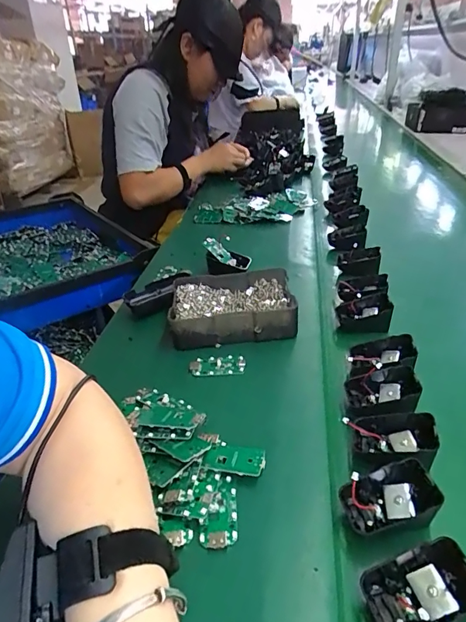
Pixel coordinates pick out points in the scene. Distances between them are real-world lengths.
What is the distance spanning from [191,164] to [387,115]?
54.65 inches

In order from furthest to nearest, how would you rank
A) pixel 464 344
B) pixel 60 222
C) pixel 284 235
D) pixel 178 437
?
pixel 60 222 > pixel 464 344 > pixel 284 235 > pixel 178 437

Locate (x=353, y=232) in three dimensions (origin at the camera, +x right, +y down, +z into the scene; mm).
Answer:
(215, -140, 769)

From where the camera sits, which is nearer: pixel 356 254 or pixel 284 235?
pixel 356 254

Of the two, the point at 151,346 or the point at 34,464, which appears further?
the point at 151,346

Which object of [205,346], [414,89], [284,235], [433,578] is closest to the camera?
[433,578]

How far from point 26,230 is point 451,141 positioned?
154.2cm

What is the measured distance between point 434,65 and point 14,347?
240.3 cm

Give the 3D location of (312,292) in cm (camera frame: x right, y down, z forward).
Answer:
(11.9, -2.8, 64.5)

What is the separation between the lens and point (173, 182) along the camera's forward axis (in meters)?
1.026

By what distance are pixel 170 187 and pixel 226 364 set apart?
65.9cm

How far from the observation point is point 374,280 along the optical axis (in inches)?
23.62

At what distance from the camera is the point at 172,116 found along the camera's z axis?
1149mm

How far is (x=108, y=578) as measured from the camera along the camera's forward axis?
23.6 cm

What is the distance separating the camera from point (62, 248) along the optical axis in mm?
1040

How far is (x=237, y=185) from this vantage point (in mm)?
1109

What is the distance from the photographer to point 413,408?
401 mm

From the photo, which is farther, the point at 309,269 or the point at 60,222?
the point at 60,222

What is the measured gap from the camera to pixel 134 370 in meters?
0.525

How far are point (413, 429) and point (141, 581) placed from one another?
25.6cm

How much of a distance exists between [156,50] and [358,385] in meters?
1.012

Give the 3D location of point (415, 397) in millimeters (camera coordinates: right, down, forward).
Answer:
(172, 81, 404)

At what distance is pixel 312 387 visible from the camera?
1.537 ft
